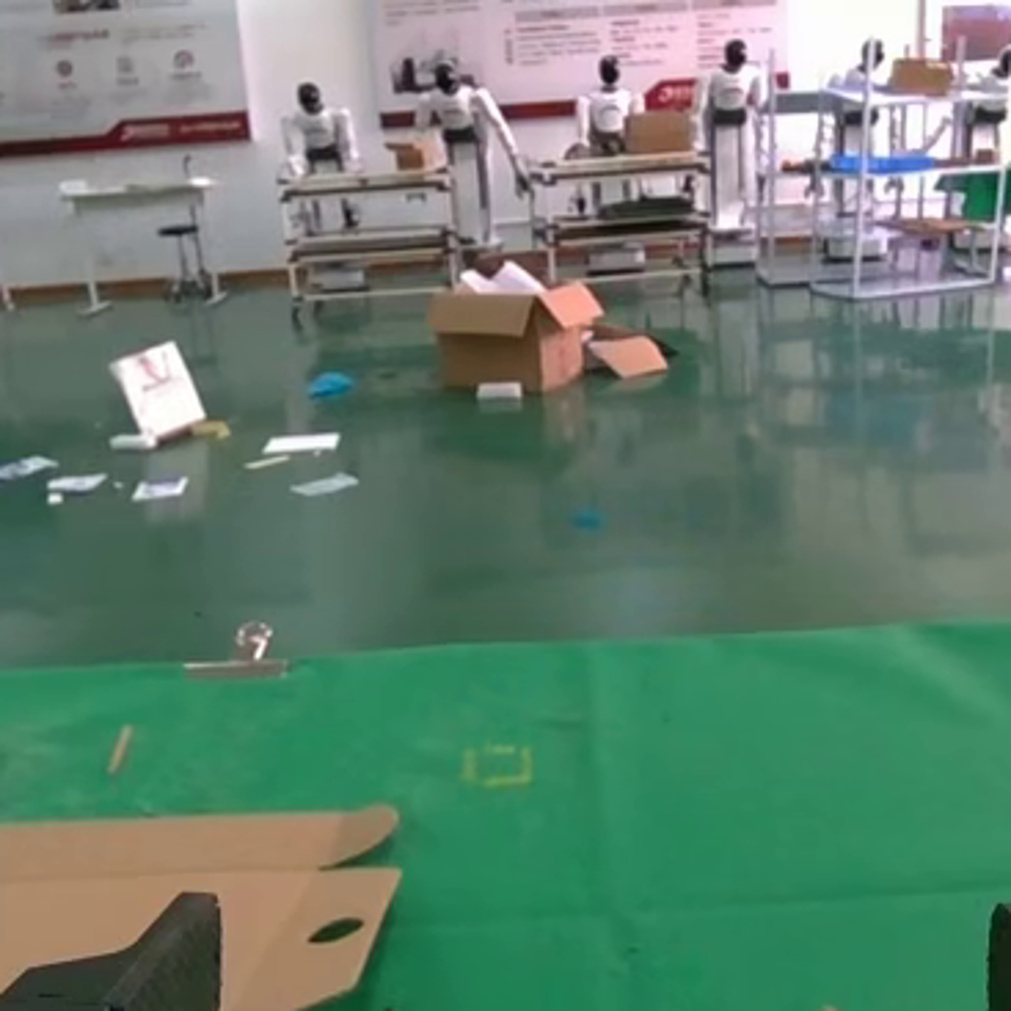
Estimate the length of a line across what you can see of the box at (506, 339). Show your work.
Physical size: about 55.9 cm
Opposite edges: (440, 343), (580, 336)
Size in pixels = sqrt((580 - 440)^2 + (343 - 336)^2) = 140 px
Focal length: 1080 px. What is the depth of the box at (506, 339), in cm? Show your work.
Depth = focal length * physical size / size in pixels = 1080 * 55.9 / 140 = 431.2 cm
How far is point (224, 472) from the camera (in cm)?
380.6
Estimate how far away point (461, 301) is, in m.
4.201
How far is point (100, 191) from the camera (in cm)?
664.2
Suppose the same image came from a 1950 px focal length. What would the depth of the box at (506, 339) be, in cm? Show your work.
Depth = focal length * physical size / size in pixels = 1950 * 55.9 / 140 = 778.6 cm
